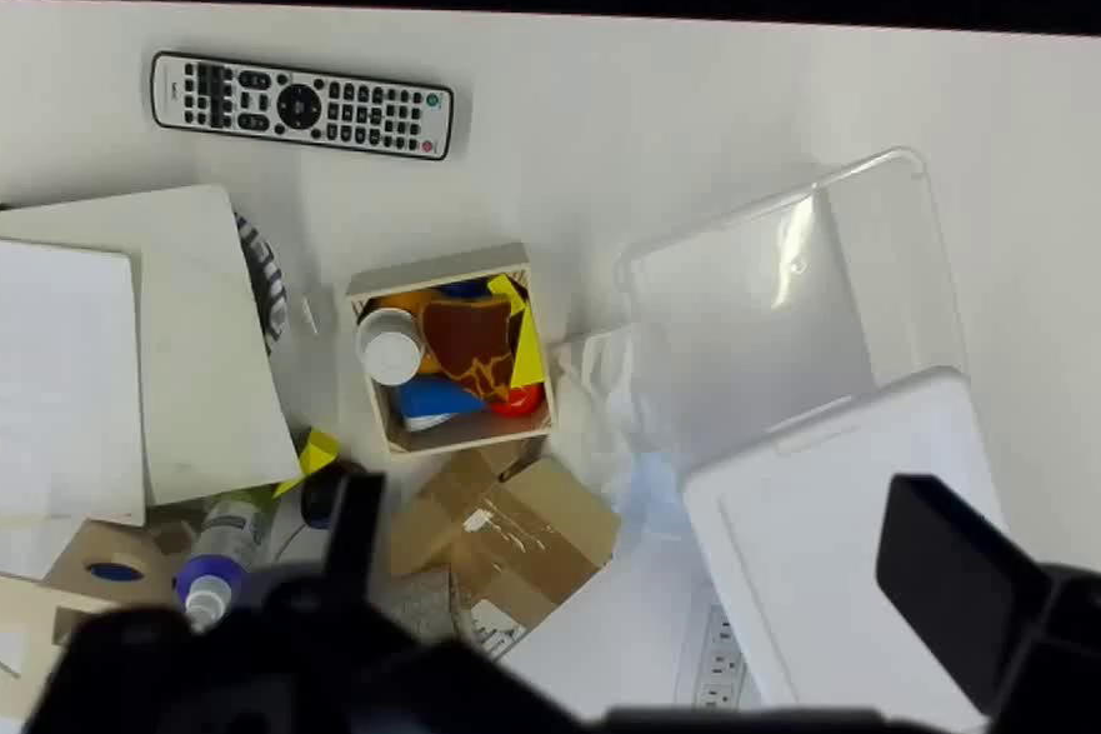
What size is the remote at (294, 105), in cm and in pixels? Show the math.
Physical span ~ 20.4 cm
Edge pixels: (151, 87), (450, 125)
Span in the image = sqrt((450 - 151)**2 + (125 - 87)**2) = 301 px
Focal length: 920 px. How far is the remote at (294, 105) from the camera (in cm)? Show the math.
Distance = focal length * physical span / span in the image = 920 * 20.4 / 301 = 62.4 cm
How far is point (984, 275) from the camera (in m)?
0.698
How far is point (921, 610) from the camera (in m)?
0.146
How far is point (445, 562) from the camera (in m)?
0.746
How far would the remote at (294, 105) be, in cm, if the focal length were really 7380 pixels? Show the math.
Distance = focal length * physical span / span in the image = 7380 * 20.4 / 301 = 500.2 cm
